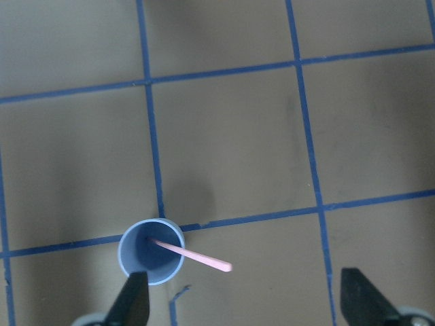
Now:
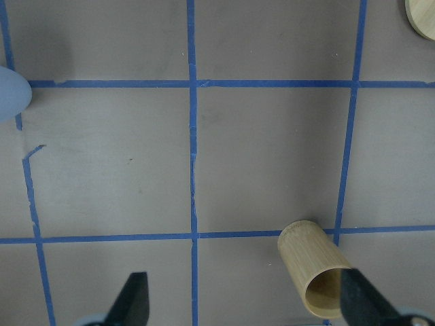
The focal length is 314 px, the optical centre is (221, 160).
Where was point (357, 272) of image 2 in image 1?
on the gripper
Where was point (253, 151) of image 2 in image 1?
[386, 264]
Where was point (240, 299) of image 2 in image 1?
out of view
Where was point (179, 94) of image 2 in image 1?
[309, 219]
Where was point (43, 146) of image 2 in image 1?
[189, 287]
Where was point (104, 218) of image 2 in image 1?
out of view
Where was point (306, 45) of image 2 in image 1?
[413, 161]
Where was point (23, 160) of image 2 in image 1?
[170, 304]
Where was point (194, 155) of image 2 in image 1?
[330, 275]
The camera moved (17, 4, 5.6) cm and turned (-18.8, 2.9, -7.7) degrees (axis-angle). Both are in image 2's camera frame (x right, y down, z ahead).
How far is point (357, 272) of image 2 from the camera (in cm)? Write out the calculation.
Same point in image 1: it moves with the camera, so can't triangulate
Depth by eye: about 13.7 cm
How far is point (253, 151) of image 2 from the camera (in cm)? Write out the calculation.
Same point in image 1: (386, 264)
Lens distortion: small
With the camera's turn undone = (386, 264) rotated by (18.8, -2.9, 7.7) degrees = (350, 175)
Shift in x = 350 - 253 = 97 px
Pixels from centre = 350 - 221 = 129 px
Depth = (focal length * move right - pixels from centre * move ahead) / shift = (314 * 17 - 129 * 5.6) / 97 = (5338 - 722.4) / 97 = 4615.6 / 97 = 47.6 cm
